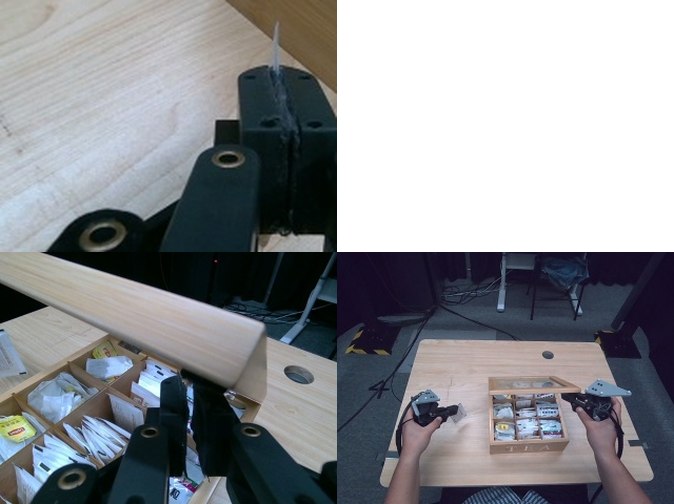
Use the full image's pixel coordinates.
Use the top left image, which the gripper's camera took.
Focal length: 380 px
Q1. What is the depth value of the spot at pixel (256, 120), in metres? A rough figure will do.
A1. 0.09 metres

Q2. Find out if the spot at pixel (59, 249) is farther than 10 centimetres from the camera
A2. No

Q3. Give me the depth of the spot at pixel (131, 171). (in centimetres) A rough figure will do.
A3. 18 centimetres

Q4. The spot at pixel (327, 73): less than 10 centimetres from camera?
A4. No

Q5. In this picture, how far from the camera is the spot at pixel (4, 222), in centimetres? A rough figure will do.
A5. 17 centimetres

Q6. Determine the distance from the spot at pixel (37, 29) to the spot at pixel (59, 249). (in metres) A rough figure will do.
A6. 0.19 metres

